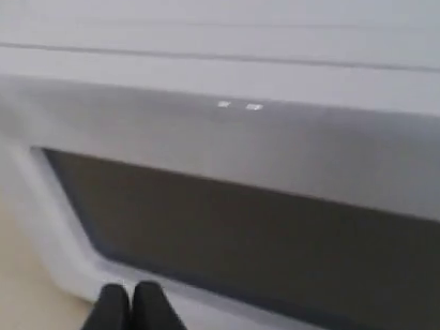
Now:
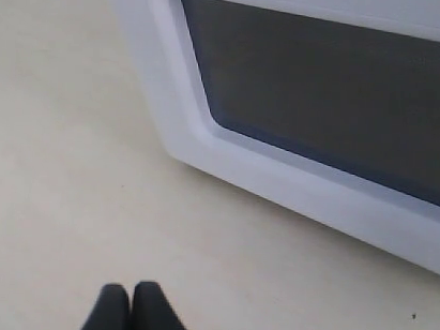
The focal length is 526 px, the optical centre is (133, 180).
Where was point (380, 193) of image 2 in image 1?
[259, 316]
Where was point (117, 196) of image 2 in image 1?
out of view
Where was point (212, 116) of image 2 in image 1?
[96, 252]
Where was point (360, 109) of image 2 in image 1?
[222, 244]
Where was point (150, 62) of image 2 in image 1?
[24, 207]
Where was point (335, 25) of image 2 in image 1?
[183, 174]
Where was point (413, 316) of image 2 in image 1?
out of view
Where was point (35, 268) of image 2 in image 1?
out of view
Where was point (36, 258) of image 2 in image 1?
out of view
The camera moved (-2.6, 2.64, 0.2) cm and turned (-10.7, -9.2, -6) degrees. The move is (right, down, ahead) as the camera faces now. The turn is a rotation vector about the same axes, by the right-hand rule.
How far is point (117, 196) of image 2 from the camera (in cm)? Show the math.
Match in image 1: out of view, so can't triangulate
Estimated depth ≈ 49.6 cm
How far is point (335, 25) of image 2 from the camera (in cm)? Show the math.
Match in image 1: (183, 174)
Lens distortion: small
With the camera's turn undone = (183, 174) rotated by (10.7, 9.2, 6) degrees = (278, 83)
Parallax in y = 83 − 25 = 58 px
Pixels from centre = 83 − 180 = -97 px
Depth = (focal length × move down − pixels from centre × move ahead) / parallax = (526 × 2.64 − (-97) × 0.2) / 58 = (1388.64 − (-19.4)) / 58 = 1408.04 / 58 = 24.3 cm
